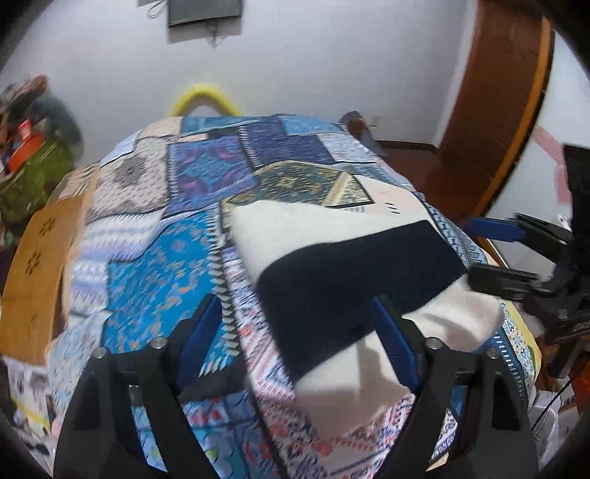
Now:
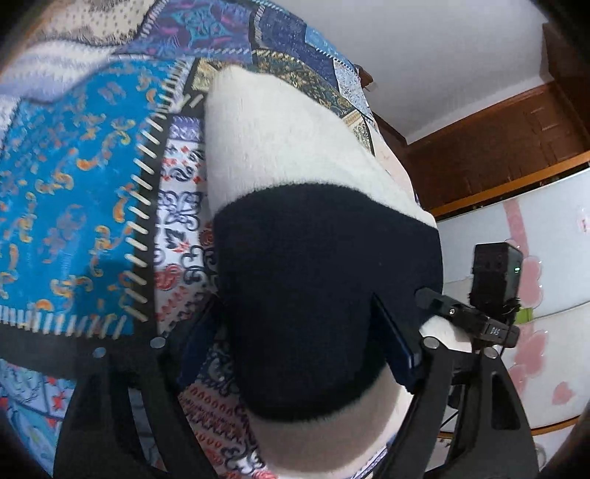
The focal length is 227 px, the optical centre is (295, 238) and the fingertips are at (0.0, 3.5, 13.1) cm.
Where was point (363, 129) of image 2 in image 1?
[353, 184]
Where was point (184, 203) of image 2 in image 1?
[246, 293]
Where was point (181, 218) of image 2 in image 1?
[248, 300]
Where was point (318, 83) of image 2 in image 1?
[306, 172]
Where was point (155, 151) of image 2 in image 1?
[219, 272]
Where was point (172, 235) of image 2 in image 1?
[245, 310]
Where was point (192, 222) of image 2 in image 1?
[253, 300]
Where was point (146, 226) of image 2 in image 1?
[230, 310]
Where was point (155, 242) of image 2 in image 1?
[236, 316]
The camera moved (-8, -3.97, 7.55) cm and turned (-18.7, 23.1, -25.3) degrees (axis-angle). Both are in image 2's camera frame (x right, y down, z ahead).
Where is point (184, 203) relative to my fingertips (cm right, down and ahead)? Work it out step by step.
In image 1: (246, 293)
Lens distortion: too large to triangulate
Estimated depth ≈ 12.6 cm
Right of the camera ≈ -6.8 cm
Down from the camera ≈ -2.1 cm
From the fingertips = (right, down, depth) - fingertips = (-6.8, -2.1, 12.6) - (0.0, 3.5, 13.1) = (-6.8, -5.6, -0.5) cm
Would the fingertips close on that exact spot? no
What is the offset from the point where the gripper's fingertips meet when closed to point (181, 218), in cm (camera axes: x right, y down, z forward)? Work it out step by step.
In image 1: (248, 300)
Lens distortion: too large to triangulate
Estimated depth ≈ 12.3 cm
Right of the camera ≈ -6.8 cm
Down from the camera ≈ -1.2 cm
From the fingertips = (right, down, depth) - fingertips = (-6.8, -1.2, 12.3) - (0.0, 3.5, 13.1) = (-6.8, -4.7, -0.8) cm
Would the fingertips close on that exact spot? no
